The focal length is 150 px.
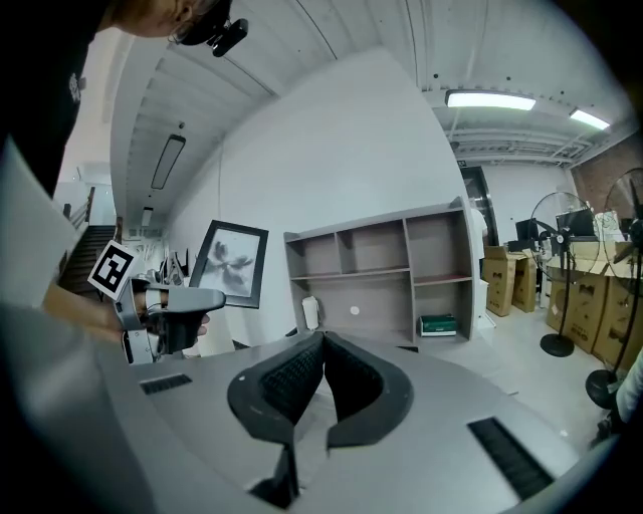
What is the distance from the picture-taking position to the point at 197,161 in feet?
5.547

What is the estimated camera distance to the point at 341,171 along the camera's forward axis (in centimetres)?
81.3

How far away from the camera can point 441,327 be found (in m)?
0.543

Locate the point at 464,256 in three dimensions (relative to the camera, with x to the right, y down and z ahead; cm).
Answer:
(60.3, -0.3, 51.0)

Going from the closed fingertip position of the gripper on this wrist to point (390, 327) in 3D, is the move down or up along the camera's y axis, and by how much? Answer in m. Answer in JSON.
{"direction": "down", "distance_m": 0.327}

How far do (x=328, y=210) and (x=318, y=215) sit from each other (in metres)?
0.065

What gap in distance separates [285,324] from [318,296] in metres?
0.390

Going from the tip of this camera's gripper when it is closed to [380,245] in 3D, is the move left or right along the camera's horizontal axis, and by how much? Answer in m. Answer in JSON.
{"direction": "right", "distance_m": 0.294}

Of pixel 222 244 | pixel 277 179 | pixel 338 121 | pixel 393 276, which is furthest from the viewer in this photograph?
pixel 277 179

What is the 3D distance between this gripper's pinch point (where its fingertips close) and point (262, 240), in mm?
213

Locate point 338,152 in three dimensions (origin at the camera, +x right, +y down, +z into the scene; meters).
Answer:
(0.088, -0.641, 0.813)

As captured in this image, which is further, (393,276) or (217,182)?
(217,182)

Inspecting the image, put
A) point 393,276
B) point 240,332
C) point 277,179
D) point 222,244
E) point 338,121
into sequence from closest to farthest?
point 222,244 → point 393,276 → point 338,121 → point 277,179 → point 240,332

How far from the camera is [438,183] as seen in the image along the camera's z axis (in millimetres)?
593

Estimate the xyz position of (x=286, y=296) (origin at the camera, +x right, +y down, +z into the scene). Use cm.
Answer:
(-26.0, 28.0, 103.6)

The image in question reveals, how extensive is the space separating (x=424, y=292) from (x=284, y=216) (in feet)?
3.134

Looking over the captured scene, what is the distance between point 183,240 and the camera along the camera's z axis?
209.8cm

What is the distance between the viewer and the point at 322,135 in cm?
85.5

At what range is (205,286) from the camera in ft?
0.649

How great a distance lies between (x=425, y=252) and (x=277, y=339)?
119.6cm

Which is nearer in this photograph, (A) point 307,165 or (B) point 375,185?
(B) point 375,185

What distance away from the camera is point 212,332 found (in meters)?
0.891

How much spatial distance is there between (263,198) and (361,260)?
88.0 cm

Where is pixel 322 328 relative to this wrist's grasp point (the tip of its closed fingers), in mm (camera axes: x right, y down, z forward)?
(-3, 388, 773)

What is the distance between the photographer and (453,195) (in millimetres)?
565

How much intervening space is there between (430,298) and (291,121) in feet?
5.057

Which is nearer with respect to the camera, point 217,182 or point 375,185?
point 375,185
